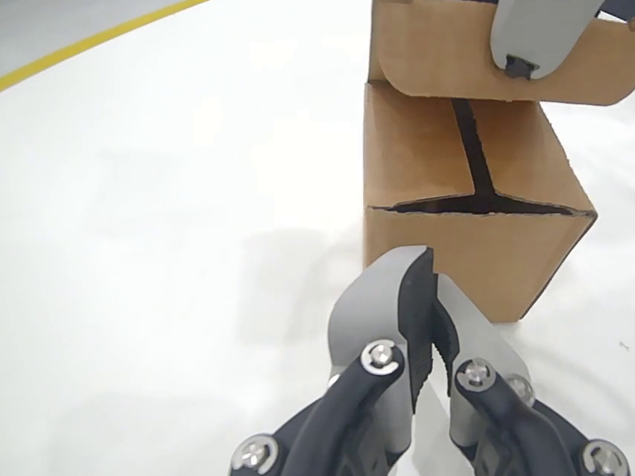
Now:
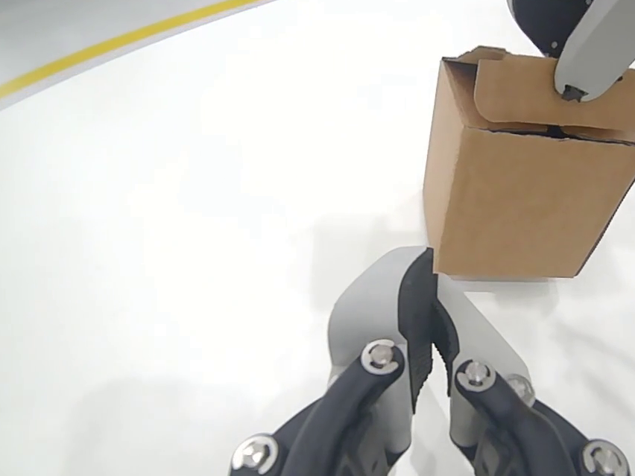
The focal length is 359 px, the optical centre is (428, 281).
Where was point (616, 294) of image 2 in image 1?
[566, 296]
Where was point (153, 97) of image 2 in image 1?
[61, 118]
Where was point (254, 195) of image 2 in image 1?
[169, 218]
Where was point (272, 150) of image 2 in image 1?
[190, 167]
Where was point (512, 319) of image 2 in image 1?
hidden
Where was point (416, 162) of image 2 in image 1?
[350, 169]
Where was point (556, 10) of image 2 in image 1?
moved
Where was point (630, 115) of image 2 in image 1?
moved
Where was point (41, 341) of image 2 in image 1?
out of view
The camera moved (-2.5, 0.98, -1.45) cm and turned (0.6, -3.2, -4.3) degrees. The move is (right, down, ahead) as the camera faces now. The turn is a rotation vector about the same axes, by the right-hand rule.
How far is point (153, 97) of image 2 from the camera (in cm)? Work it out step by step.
Match in image 1: (61, 118)
Lens distortion: too large to triangulate
Depth ≈ 25.8 cm
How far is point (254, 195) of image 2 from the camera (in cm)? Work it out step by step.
Match in image 1: (169, 218)
Lens distortion: too large to triangulate
Depth ≈ 22.3 cm
